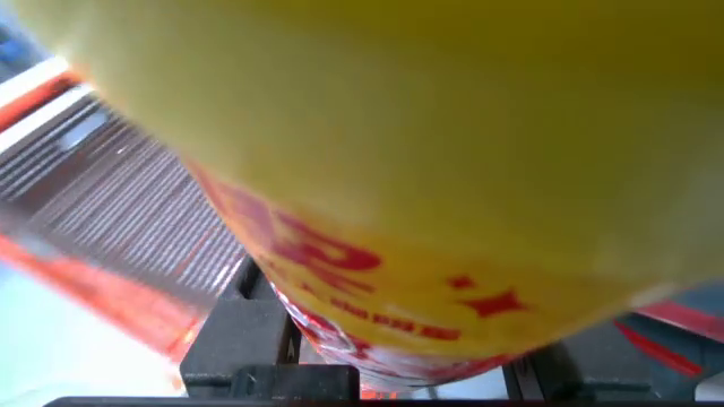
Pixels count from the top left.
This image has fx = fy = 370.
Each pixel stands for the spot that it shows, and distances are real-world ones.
Operator: Give an estimate of the distance between the point at (x=87, y=174) and the point at (x=190, y=235).
Robot: Around 19.3 centimetres.
Operator: please estimate depth for the point at (x=190, y=235)
Robot: The point at (x=190, y=235) sits about 49.5 centimetres away.
Operator: What's the distance to the point at (x=207, y=352) from the camera position?
Robot: It's about 7.4 centimetres away.
Operator: depth of the point at (x=158, y=249)
Robot: Around 48.4 centimetres.
Operator: Could you check if the point at (x=27, y=191) is closer to the camera than 40 centimetres? Reply YES or NO.
Robot: NO
Operator: How far back from the lens is the point at (x=132, y=206)?
Robot: Around 51.2 centimetres.
Operator: How much distance separates the camera from the point at (x=68, y=121)?
Robot: It's 52.7 centimetres away.
Operator: Estimate the camera's range to the point at (x=87, y=174).
Robot: Approximately 53.4 centimetres.
